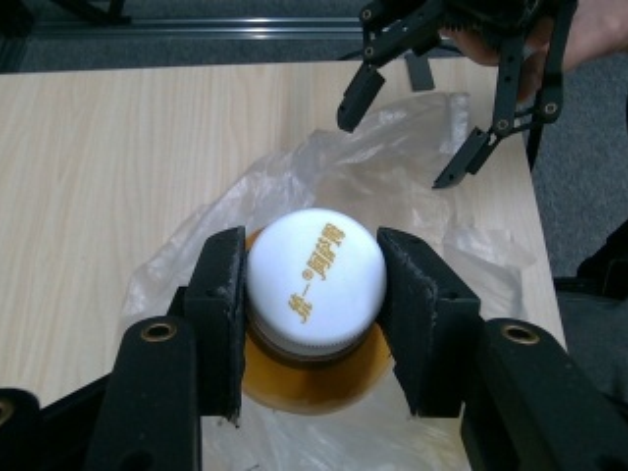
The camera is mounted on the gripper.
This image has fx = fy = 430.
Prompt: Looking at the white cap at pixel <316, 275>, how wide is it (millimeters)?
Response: 29 mm.

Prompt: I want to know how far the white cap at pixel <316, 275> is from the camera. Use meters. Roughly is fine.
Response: 0.09 m.

